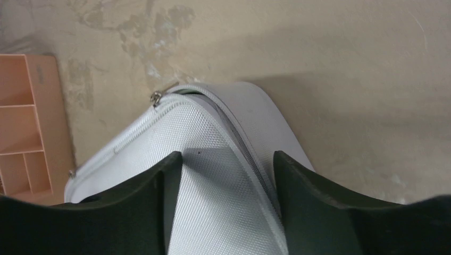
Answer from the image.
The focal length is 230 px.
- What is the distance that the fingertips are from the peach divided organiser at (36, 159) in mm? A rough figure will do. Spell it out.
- four hundred twenty-eight millimetres
